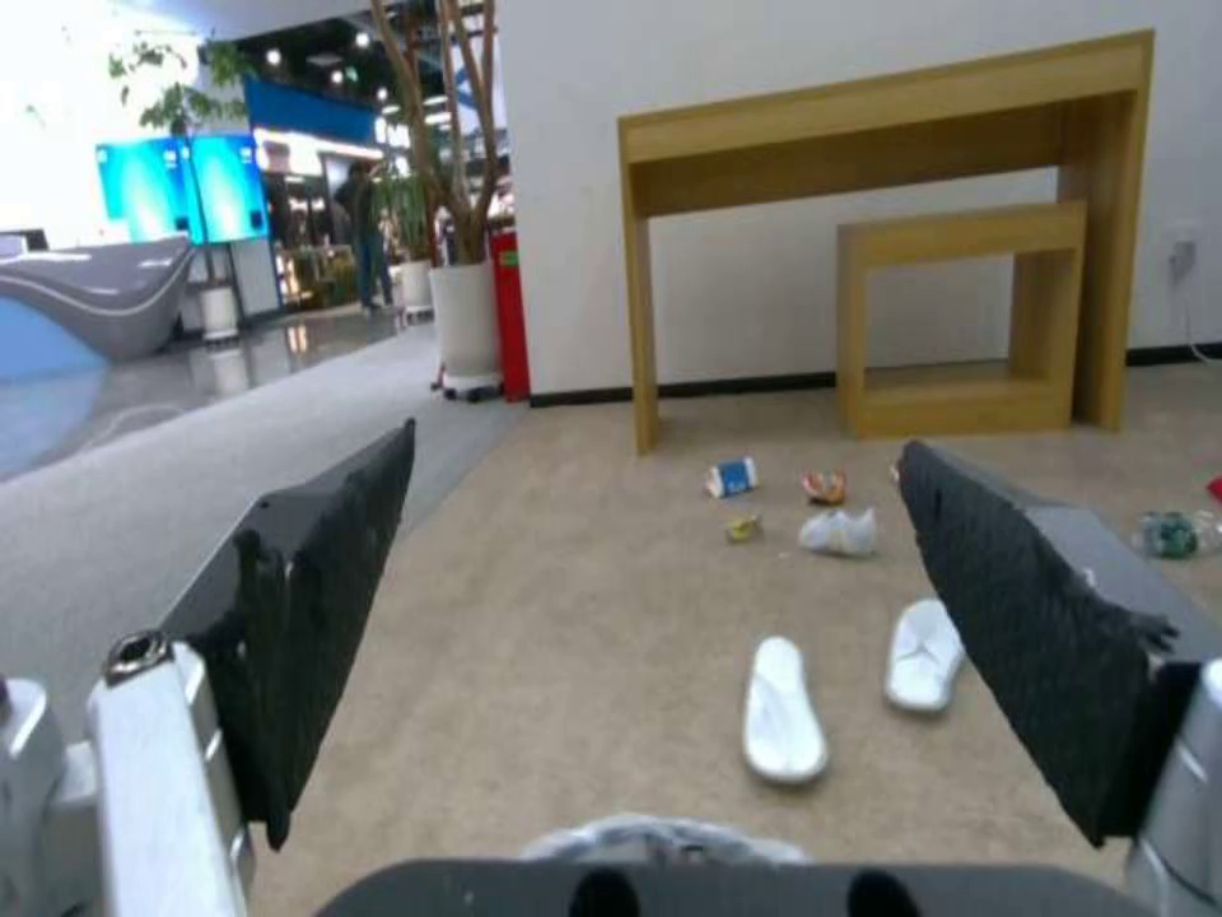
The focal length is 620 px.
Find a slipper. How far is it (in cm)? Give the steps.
Position in the image: (783, 736)
Edge pixels: (745, 721), (809, 703)
Size in pixels = sqrt((809 - 745)^2 + (721 - 703)^2) = 66 px
Real size: about 8.3 cm
Distance from the camera = focal length * real size / size in pixels = 620 * 8.3 / 66 = 78.0 cm
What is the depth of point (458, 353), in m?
2.644
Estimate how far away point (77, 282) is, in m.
5.083
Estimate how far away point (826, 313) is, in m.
2.182
